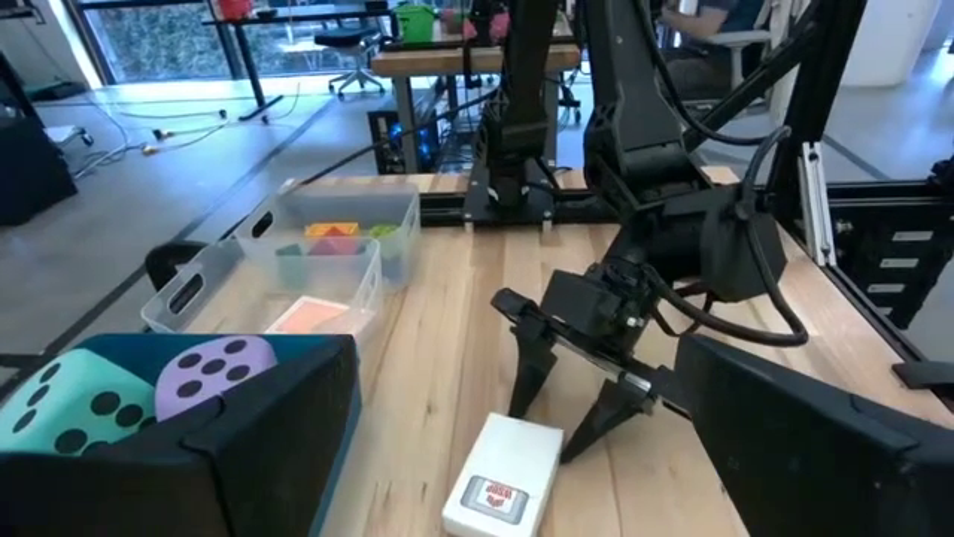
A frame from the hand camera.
Measured along the approach axis, the fingertips are short of the label located at (498, 500) by 16 cm.
